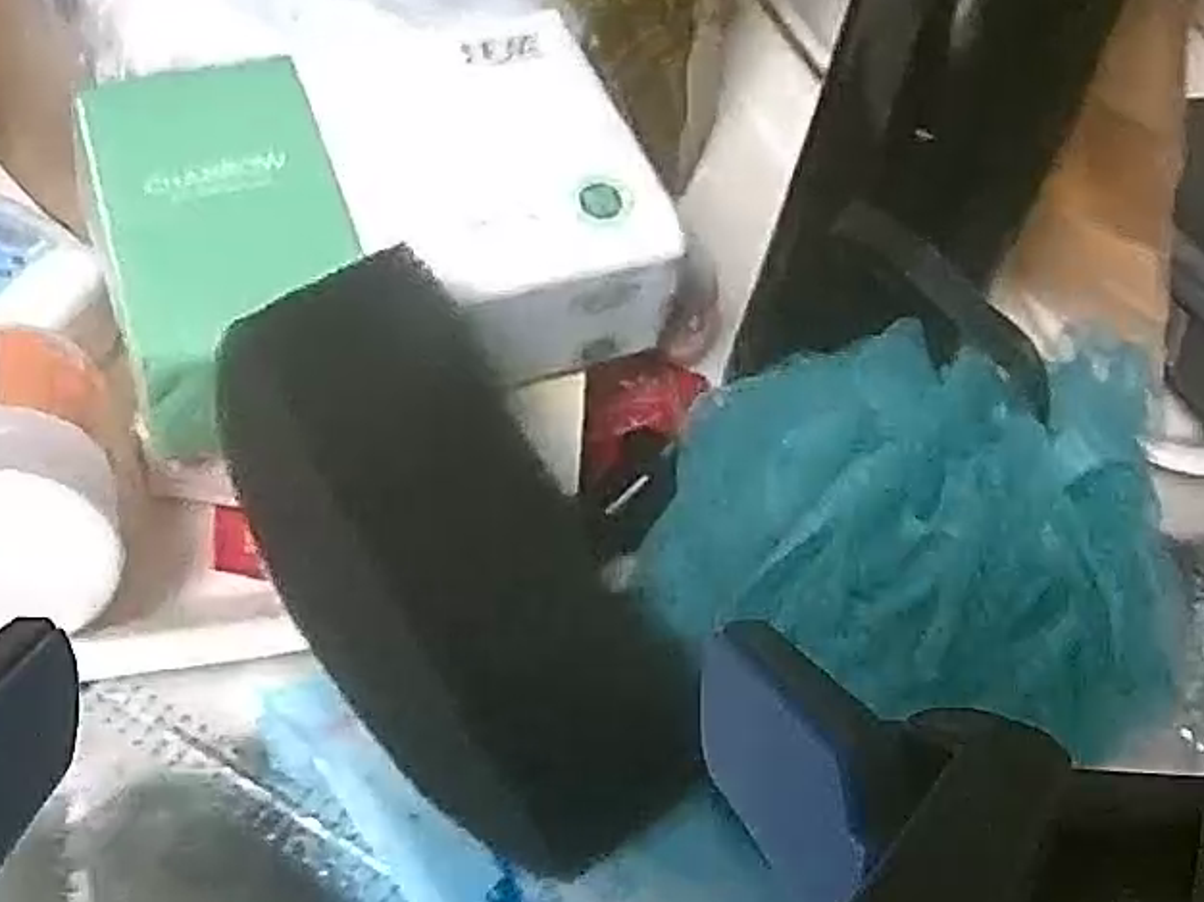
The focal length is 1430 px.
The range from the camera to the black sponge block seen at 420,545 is 265 mm.
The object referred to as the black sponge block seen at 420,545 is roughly 126 mm long.
